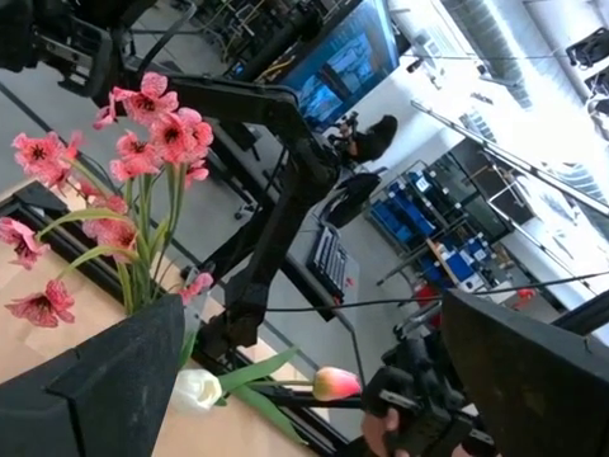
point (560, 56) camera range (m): 3.5
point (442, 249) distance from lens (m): 4.7
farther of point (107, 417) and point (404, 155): point (404, 155)
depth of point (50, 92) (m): 2.4
